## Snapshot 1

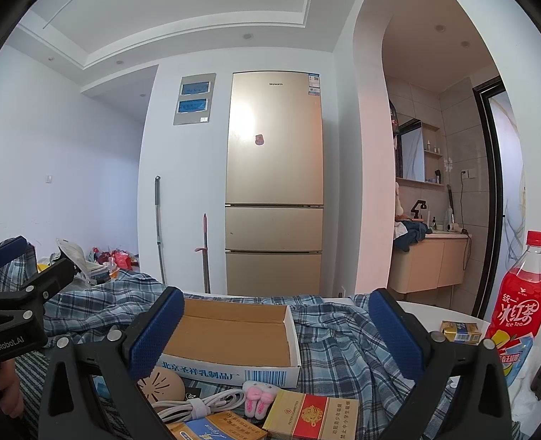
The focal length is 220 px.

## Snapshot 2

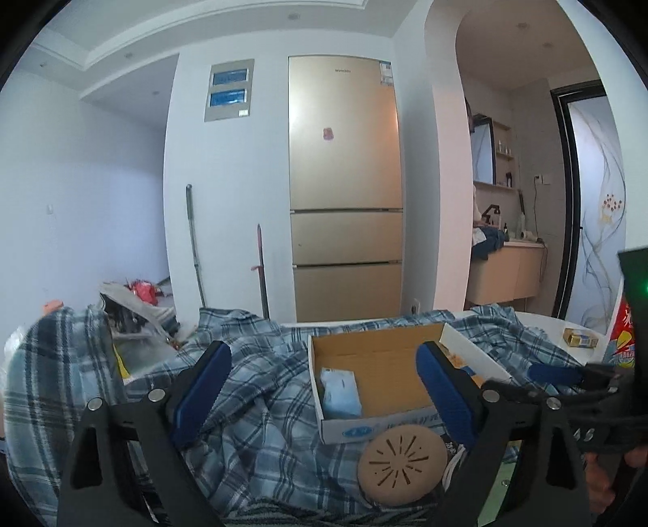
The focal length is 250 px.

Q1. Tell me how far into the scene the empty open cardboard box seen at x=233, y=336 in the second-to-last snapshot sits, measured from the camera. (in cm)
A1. 33.2 cm.

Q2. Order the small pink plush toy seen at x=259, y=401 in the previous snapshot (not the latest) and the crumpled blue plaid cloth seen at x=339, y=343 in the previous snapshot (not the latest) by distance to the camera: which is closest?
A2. The small pink plush toy.

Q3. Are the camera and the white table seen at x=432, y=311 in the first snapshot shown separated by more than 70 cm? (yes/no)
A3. No.

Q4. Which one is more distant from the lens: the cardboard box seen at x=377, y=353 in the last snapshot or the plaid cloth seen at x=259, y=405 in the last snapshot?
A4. The cardboard box.

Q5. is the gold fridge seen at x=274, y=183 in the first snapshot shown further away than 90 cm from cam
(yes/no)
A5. Yes.

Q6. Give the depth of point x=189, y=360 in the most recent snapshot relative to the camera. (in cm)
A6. 27.8 cm.

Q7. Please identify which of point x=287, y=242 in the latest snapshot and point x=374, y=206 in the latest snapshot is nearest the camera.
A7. Point x=374, y=206 in the latest snapshot.

